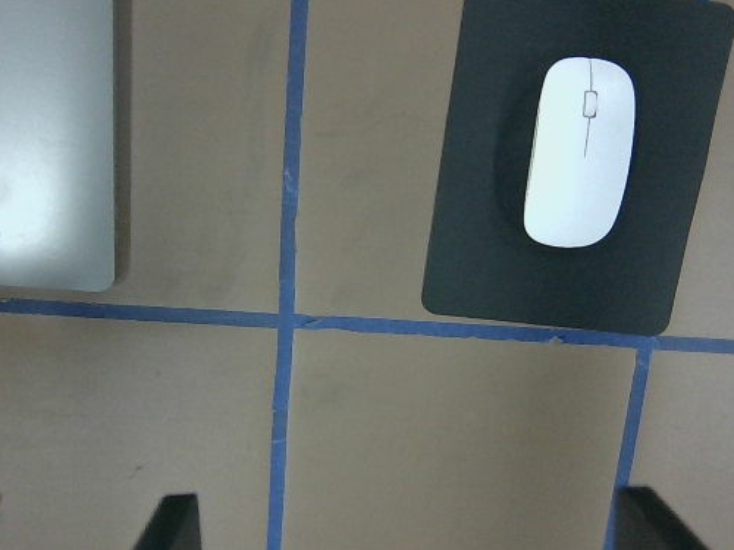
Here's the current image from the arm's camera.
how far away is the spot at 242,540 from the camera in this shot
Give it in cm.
approx. 47.7 centimetres
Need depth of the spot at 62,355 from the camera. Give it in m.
approx. 0.438 metres
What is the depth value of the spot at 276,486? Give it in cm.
approx. 46.8 centimetres
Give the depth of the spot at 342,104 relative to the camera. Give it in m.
approx. 0.408 metres
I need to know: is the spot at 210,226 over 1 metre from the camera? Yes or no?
no
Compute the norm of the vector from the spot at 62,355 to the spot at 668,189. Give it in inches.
approx. 15.7 inches
